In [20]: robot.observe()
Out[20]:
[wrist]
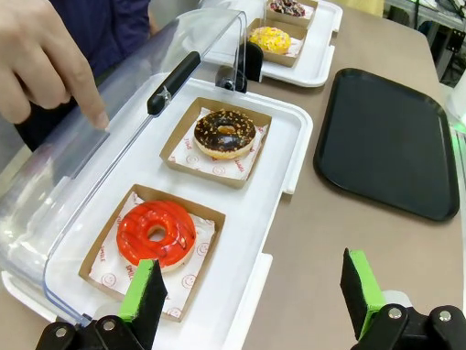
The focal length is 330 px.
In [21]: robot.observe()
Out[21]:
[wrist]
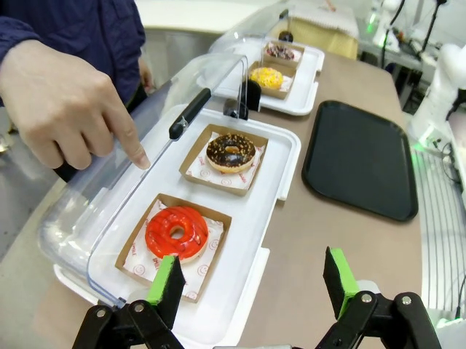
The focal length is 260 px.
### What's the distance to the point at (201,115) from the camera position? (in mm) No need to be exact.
589

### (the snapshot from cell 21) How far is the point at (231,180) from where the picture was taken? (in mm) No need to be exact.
489

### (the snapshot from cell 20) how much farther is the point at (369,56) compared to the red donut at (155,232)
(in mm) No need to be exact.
344

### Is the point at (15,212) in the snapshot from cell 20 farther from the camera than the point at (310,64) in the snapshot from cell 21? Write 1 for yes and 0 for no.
0

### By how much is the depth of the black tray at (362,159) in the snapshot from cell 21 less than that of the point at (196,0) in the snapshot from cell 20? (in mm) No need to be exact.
562

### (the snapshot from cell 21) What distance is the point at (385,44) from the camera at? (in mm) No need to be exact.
1150

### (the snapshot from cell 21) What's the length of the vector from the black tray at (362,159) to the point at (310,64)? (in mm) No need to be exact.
452

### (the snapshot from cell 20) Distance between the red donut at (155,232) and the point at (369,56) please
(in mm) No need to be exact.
667

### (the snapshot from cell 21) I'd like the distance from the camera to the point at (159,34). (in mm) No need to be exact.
1168

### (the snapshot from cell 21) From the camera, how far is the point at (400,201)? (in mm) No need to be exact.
478

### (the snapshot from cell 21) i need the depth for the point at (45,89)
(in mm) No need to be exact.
156

